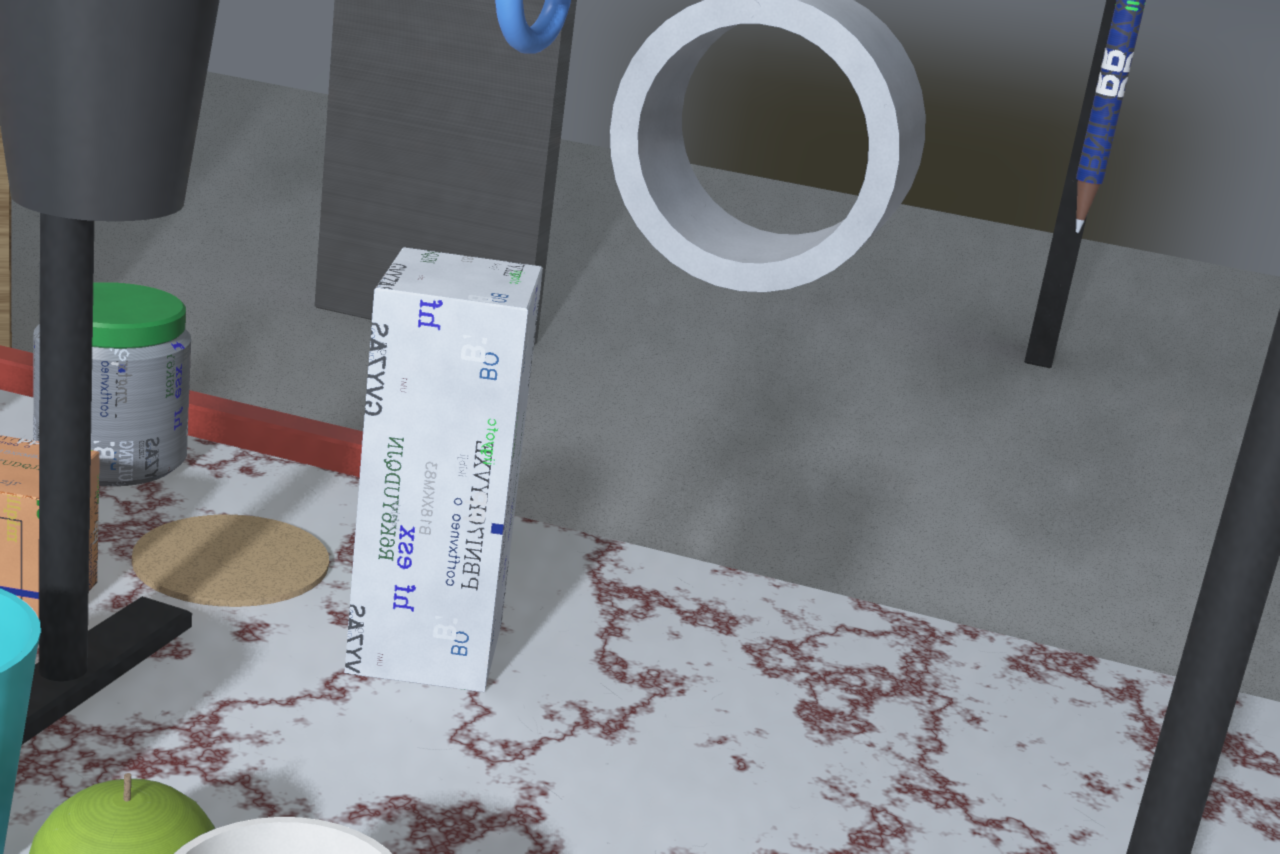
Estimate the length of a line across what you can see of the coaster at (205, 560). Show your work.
Physical span ~ 10.3 cm
Endpoints: (132, 560), (328, 560)
Span in pixels = 328 - 132 = 196 px
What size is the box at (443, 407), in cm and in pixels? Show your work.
Physical span ~ 20.9 cm
Endpoints: (412, 682), (461, 255)
Span in pixels = sqrt((461 - 412)**2 + (682 - 255)**2) = 430 px
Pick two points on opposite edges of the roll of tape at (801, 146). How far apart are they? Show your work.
Physical span ~ 10.1 cm
Endpoints: (611, 146), (923, 146)
Span in pixels = 923 - 611 = 312 px
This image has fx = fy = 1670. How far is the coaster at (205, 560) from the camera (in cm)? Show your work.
Distance = focal length * physical span / span in pixels = 1670 * 10.3 / 196 = 87.8 cm
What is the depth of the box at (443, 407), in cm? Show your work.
Distance = focal length * physical span / span in pixels = 1670 * 20.9 / 430 = 81.2 cm
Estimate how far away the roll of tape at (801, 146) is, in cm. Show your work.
Distance = focal length * physical span / span in pixels = 1670 * 10.1 / 312 = 54.1 cm
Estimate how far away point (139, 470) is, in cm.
97.4
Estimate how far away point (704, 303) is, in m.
3.77
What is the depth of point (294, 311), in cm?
333.1
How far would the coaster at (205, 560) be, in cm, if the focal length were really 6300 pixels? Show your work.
Distance = focal length * physical span / span in pixels = 6300 * 10.3 / 196 = 331.1 cm
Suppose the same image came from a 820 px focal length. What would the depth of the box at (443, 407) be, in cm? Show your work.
Distance = focal length * physical span / span in pixels = 820 * 20.9 / 430 = 39.9 cm
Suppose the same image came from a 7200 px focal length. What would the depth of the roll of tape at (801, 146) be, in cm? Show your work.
Distance = focal length * physical span / span in pixels = 7200 * 10.1 / 312 = 233.1 cm
